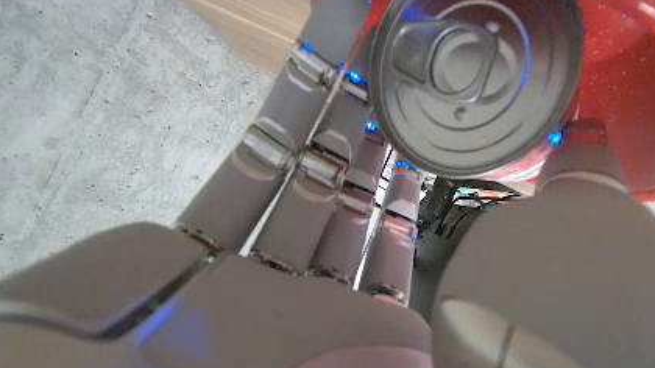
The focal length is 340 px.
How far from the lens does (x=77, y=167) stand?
43.3cm

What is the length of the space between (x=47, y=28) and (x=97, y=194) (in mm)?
176

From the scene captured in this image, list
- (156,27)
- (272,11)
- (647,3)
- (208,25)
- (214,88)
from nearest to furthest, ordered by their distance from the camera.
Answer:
(647,3)
(272,11)
(156,27)
(208,25)
(214,88)

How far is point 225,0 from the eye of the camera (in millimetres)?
369

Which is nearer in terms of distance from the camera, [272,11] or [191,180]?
[272,11]

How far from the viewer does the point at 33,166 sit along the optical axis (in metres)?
0.398

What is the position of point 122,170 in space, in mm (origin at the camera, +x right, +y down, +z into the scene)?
(-246, -14, 483)

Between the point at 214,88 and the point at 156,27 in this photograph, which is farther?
the point at 214,88

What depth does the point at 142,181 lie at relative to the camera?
20.33 inches

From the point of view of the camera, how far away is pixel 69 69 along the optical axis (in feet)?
1.274

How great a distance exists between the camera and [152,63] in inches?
17.98

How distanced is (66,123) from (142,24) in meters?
0.125

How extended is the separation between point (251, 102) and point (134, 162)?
0.218 m

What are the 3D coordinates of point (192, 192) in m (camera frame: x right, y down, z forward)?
(-0.211, 0.014, 0.610)

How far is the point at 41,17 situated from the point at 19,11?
15 mm

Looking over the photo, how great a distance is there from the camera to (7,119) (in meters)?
0.365

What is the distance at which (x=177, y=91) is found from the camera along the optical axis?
50.3cm
